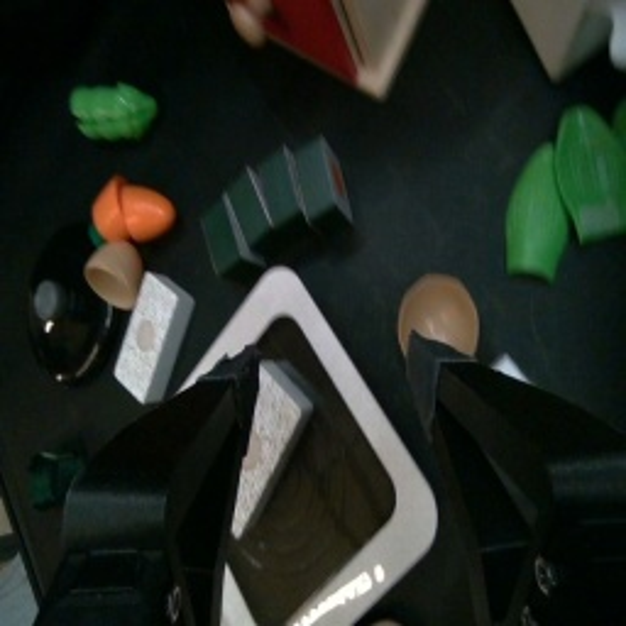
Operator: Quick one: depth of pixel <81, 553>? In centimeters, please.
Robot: Roughly 7 cm from the viewpoint.
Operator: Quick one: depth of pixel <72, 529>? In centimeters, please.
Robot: Roughly 7 cm from the viewpoint.
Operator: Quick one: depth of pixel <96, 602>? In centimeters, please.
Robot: Roughly 6 cm from the viewpoint.
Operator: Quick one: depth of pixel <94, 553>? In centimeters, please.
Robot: Roughly 7 cm from the viewpoint.
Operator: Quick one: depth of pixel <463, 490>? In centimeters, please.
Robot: Roughly 11 cm from the viewpoint.
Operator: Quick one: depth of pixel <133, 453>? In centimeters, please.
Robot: Roughly 8 cm from the viewpoint.
